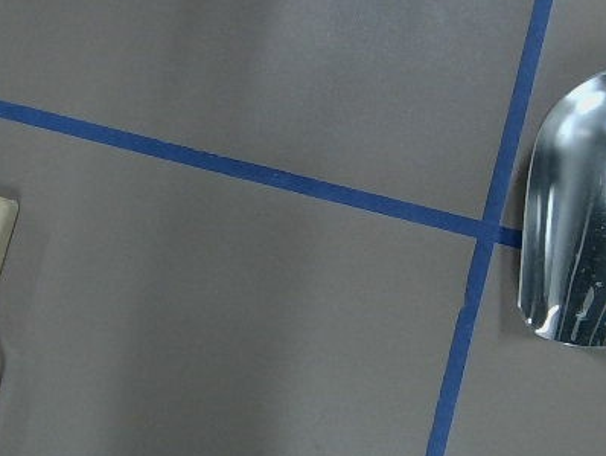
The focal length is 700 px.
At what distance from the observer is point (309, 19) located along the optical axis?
403 mm

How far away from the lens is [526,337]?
38.7 centimetres

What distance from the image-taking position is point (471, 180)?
0.394 m

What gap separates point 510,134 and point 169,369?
0.231 metres

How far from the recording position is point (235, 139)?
39.9 centimetres

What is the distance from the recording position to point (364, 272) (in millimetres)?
392

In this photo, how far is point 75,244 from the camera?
0.397 m

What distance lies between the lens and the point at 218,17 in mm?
404

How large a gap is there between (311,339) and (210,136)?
0.127m

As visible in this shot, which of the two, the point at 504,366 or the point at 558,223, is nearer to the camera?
the point at 558,223

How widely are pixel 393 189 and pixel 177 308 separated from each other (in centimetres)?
13.8

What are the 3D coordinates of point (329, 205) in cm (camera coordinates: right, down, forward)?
(1.5, -1.3, 39.5)

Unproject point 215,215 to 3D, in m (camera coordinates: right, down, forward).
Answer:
(-0.049, -0.007, 0.396)

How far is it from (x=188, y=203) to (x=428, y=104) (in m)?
0.147

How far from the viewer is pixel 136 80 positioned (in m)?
0.403

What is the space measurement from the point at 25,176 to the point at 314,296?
7.00 inches

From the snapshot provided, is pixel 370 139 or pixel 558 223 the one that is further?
pixel 370 139

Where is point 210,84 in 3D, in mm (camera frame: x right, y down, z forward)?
(-53, -82, 401)

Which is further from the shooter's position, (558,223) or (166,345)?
(166,345)

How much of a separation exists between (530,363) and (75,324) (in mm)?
252

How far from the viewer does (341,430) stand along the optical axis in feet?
1.267
